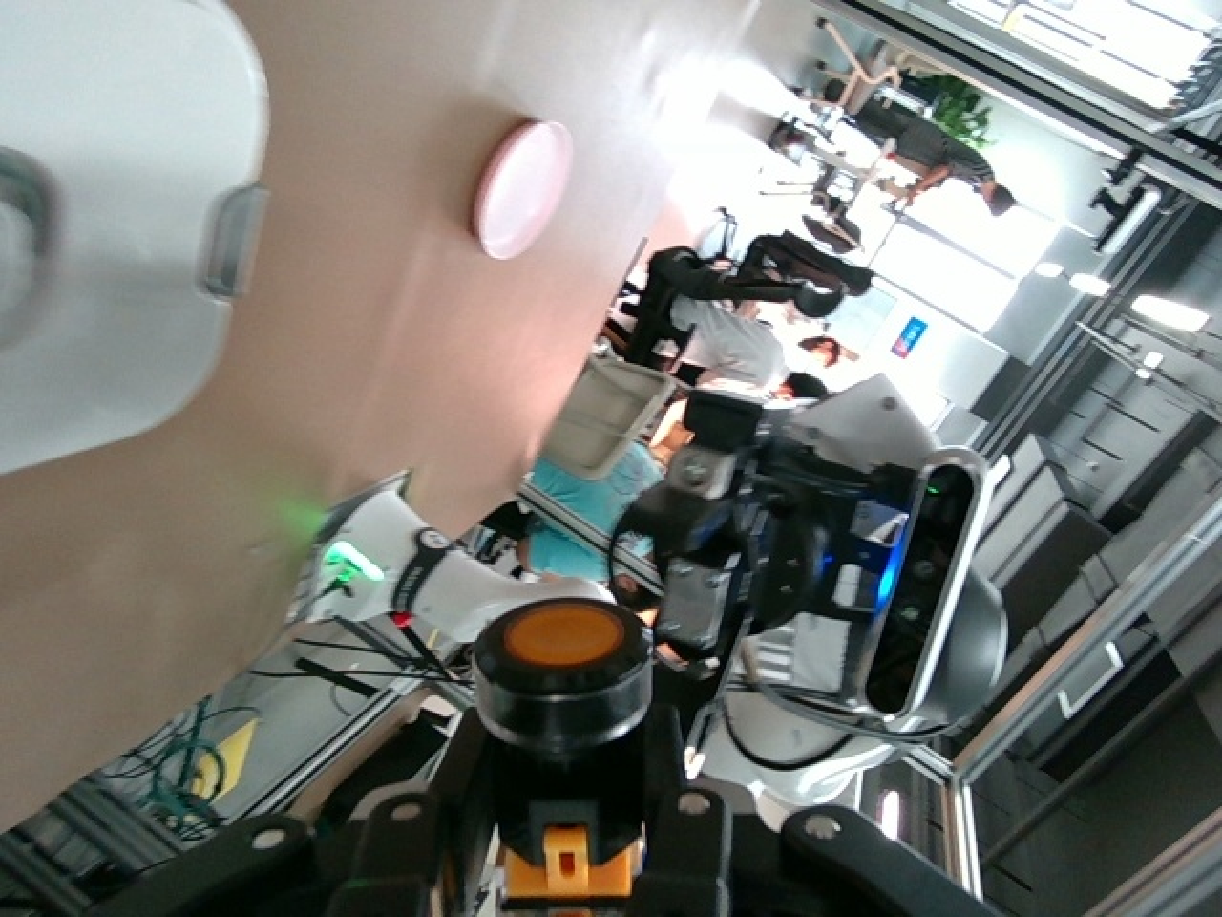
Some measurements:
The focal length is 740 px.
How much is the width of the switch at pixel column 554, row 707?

34 millimeters

